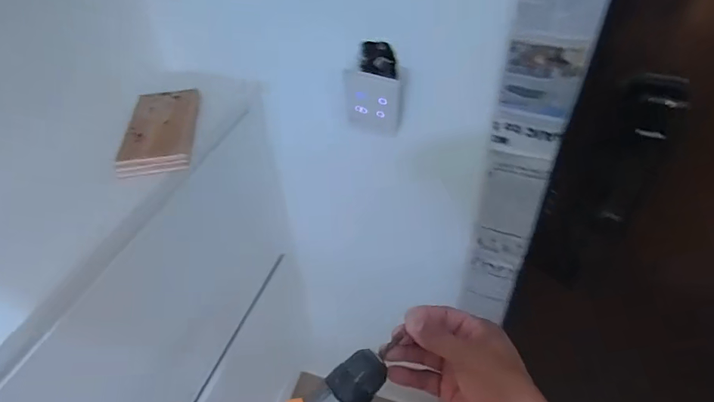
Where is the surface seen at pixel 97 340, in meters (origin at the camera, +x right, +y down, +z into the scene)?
(-0.346, 0.186, 0.594)

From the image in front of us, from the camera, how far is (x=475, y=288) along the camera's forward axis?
3.097ft

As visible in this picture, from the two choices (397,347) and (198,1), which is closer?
(397,347)

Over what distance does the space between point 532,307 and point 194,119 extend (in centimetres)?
180.8

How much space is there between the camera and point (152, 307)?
0.692m

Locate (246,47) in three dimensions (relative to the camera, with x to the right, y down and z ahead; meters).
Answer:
(-0.203, -0.281, 0.819)

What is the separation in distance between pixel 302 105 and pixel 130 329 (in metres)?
0.487

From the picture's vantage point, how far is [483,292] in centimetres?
93.6

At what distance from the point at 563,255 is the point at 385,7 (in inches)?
56.12

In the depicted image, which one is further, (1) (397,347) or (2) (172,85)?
(2) (172,85)

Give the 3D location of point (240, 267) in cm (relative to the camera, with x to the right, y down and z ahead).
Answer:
(-22.3, 12.7, 85.3)

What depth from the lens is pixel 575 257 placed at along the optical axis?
1795mm

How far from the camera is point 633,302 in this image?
5.518 ft

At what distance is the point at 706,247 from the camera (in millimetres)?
1434

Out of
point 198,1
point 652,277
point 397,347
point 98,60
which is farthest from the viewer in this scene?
point 652,277

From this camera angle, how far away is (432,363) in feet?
1.433

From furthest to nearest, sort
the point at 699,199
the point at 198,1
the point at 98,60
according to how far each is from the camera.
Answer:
the point at 699,199, the point at 198,1, the point at 98,60

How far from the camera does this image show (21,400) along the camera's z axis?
1.580 feet

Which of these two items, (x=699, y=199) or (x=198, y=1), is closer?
(x=198, y=1)

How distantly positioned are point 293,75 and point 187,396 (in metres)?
0.613

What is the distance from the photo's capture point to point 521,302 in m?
2.041

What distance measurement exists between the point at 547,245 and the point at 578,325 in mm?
349

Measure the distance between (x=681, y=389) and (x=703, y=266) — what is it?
18.04 inches
